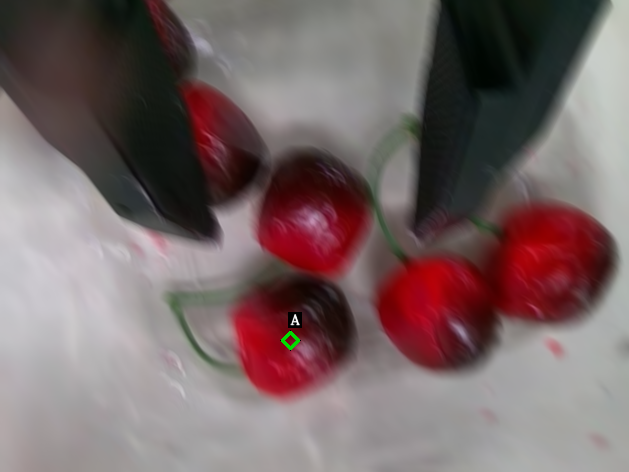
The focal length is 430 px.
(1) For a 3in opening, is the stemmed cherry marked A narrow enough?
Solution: yep
